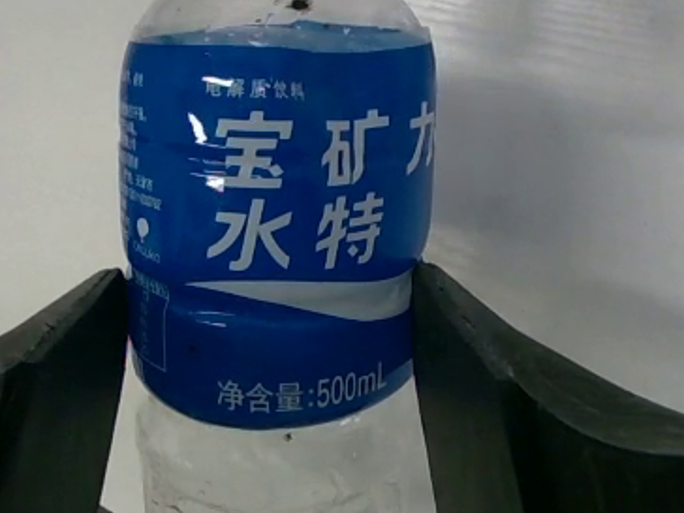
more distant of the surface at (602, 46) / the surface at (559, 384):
the surface at (602, 46)
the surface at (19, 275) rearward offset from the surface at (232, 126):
8 inches
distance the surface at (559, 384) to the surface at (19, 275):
11 inches
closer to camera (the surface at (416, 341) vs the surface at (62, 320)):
the surface at (62, 320)
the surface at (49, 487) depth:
4 inches
